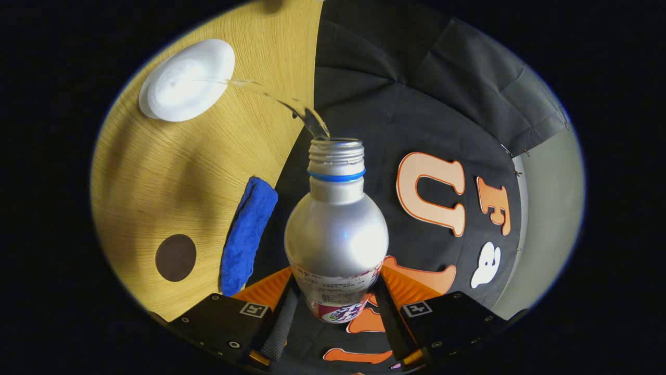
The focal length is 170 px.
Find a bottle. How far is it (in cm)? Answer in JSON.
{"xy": [336, 232], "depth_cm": 7.4}
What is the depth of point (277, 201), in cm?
44.2
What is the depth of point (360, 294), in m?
0.09
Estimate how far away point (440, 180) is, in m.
0.47
